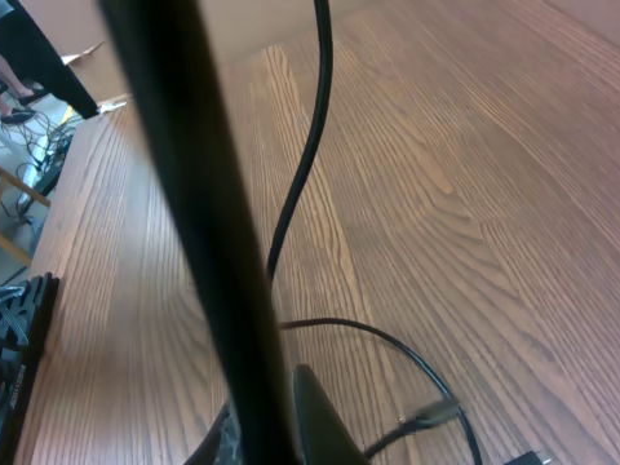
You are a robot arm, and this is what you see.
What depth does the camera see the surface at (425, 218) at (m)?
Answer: 0.431
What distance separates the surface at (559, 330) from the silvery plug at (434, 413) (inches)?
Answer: 4.6
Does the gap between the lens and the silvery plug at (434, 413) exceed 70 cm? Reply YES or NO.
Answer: NO.
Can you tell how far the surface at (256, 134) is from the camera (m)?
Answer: 0.602
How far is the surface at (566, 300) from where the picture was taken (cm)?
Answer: 34.5
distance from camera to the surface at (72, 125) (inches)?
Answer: 107.1
